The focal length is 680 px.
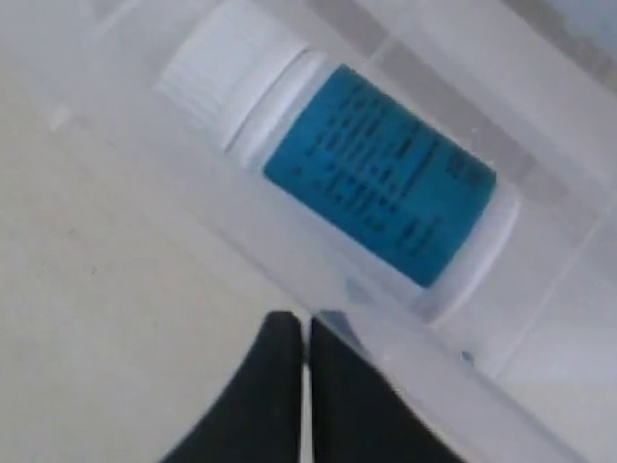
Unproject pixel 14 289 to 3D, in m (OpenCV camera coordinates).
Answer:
(-0.126, 0.024, 0.299)

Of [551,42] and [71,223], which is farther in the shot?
[71,223]

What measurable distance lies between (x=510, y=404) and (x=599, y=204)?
0.542 ft

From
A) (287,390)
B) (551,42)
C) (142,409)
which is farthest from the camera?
(142,409)

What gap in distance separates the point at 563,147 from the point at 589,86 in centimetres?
1.7

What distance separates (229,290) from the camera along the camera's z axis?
31.1 centimetres

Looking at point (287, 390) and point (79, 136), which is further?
point (79, 136)

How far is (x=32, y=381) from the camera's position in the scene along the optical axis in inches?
11.57

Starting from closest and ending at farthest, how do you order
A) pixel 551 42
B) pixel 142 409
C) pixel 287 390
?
pixel 287 390 < pixel 551 42 < pixel 142 409

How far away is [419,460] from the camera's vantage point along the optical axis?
75 mm

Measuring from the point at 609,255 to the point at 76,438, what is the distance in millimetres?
220

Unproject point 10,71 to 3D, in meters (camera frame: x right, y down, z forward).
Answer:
(-0.138, -0.074, 0.316)

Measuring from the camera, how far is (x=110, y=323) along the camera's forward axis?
302 mm

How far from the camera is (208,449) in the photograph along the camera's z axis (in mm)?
77

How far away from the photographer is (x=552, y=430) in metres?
0.317

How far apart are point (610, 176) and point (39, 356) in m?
0.236

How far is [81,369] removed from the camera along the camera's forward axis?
0.974 feet

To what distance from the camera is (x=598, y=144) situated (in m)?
0.169

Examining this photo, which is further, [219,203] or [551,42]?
[219,203]

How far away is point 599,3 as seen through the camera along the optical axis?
97 millimetres

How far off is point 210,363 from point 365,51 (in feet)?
0.556

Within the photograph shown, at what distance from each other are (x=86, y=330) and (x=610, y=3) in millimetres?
258

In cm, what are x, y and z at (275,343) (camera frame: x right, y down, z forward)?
(-0.5, 1.6, 10.3)
